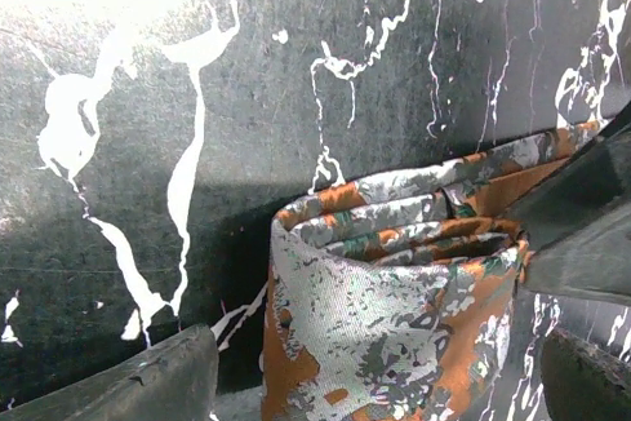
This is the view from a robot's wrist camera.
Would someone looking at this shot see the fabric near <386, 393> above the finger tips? no
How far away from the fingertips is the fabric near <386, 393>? approximately 16 mm
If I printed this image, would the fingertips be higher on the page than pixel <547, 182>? no
